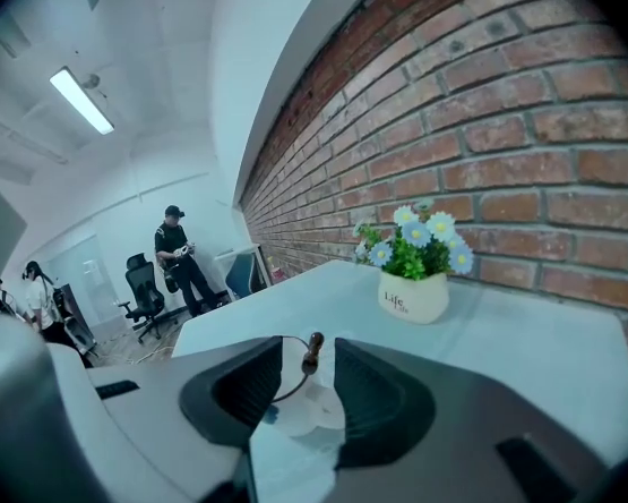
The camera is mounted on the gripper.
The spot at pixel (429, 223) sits 18.2 cm from the camera.
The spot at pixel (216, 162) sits 241.8 cm from the camera.
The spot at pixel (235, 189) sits 162.3 cm from the camera.
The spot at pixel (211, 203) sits 246.0 cm from the camera.
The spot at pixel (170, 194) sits 215.3 cm from the camera.
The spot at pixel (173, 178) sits 214.3 cm from the camera.
